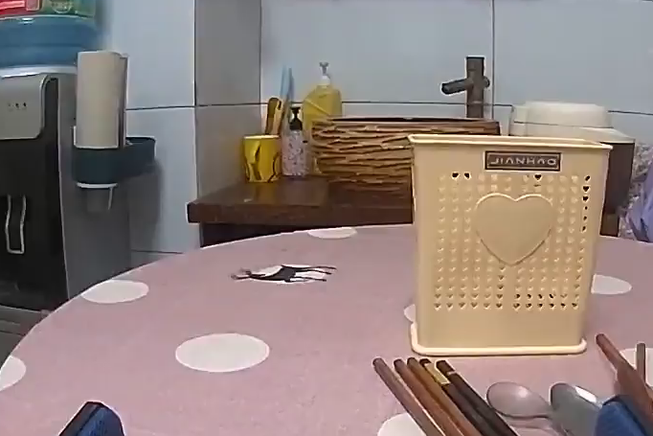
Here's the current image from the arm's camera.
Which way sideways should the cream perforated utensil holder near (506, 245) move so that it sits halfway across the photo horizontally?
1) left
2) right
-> 1
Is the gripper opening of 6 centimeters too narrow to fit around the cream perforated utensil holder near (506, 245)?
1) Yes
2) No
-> 1
